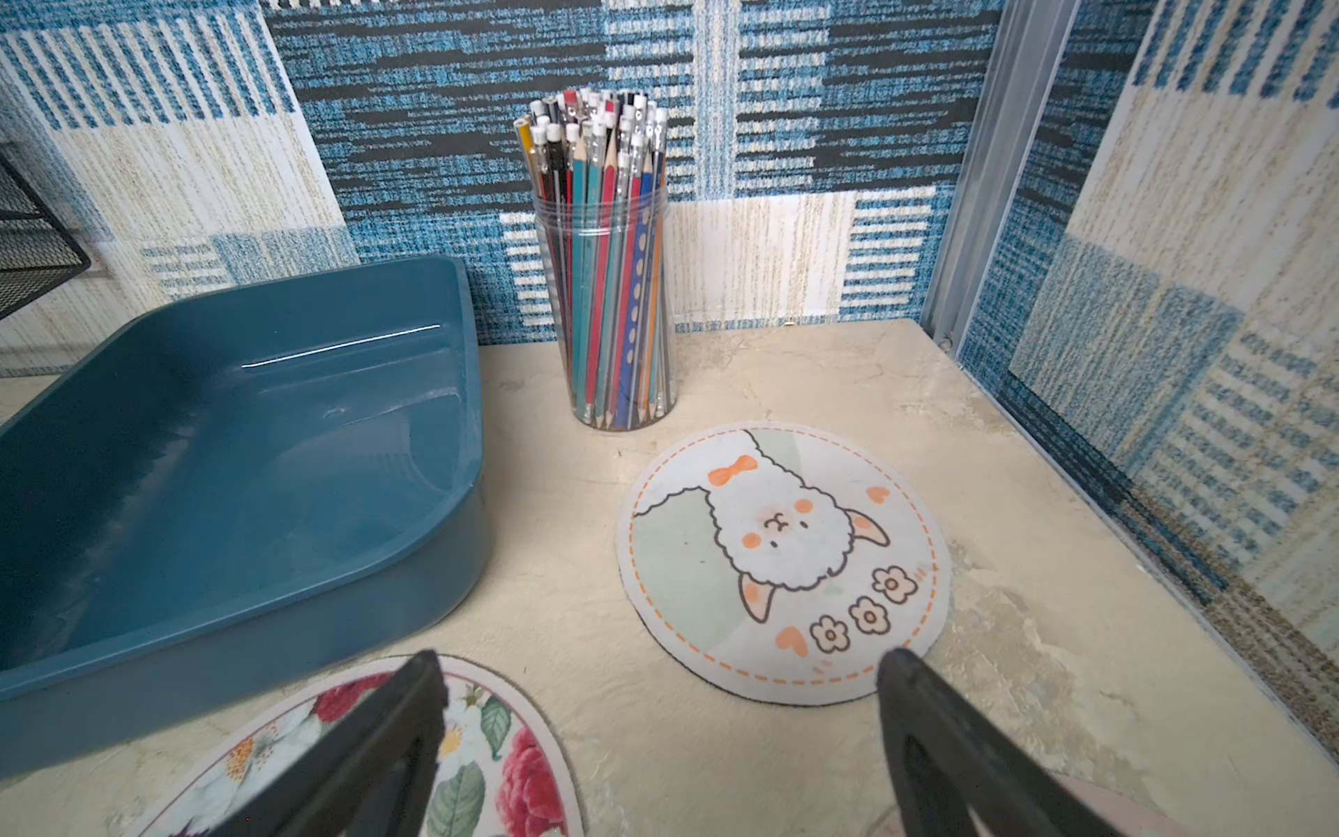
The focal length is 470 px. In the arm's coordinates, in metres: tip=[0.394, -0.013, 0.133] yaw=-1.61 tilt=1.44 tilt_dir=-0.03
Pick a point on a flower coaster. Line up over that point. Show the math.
Flower coaster: pixel (504, 789)
Where the gripper would land: below the picture
Offset right in the picture ≈ -0.067 m
Offset up in the picture ≈ 0.024 m
Picture right, in the arm's axes = (cos(yaw), sin(yaw)) = (cos(-1.61), sin(-1.61)) = (-0.039, -0.999)
Picture up, in the arm's axes = (-sin(yaw), cos(yaw)) = (0.999, -0.039)
Move = offset right · picture right + offset up · picture up = -0.067 · (-0.039, -0.999) + 0.024 · (0.999, -0.039) = (0.027, 0.066) m
Target = tip + move = (0.394, -0.013) + (0.027, 0.066) = (0.421, 0.053) m
Length of the move = √(0.027² + 0.066²) = 0.071 m
Lined up before moving (within 0.02 m)? 0.071 ≥ 0.02, so no
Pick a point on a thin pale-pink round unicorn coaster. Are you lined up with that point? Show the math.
Thin pale-pink round unicorn coaster: pixel (788, 568)
Where the gripper would land: below the picture
Offset right in the picture ≈ 0.061 m
Offset up in the picture ≈ 0.115 m
Picture right, in the arm's axes = (cos(yaw), sin(yaw)) = (cos(-1.61), sin(-1.61)) = (-0.039, -0.999)
Picture up, in the arm's axes = (-sin(yaw), cos(yaw)) = (0.999, -0.039)
Move = offset right · picture right + offset up · picture up = 0.061 · (-0.039, -0.999) + 0.115 · (0.999, -0.039) = (0.113, -0.065) m
Target = tip + move = (0.394, -0.013) + (0.113, -0.065) = (0.507, -0.078) m
Length of the move = √(0.113² + (-0.065)²) = 0.130 m
Lined up (within 0.02 m)? 0.130 ≥ 0.02, so no
